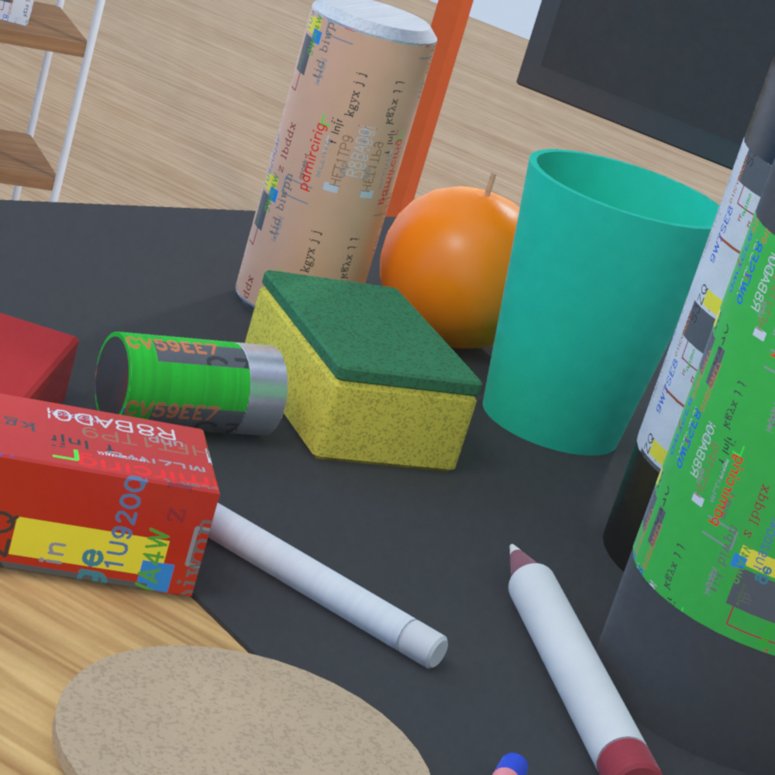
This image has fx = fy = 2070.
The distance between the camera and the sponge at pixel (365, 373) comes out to 74.1 centimetres.
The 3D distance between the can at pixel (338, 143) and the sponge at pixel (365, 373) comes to 13.5 centimetres.
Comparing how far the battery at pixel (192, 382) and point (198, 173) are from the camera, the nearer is the battery at pixel (192, 382).
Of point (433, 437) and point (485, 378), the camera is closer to point (433, 437).
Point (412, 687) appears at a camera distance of 61.6 centimetres.
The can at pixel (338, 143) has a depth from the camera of 83.8 centimetres.
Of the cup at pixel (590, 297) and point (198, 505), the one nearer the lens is point (198, 505).
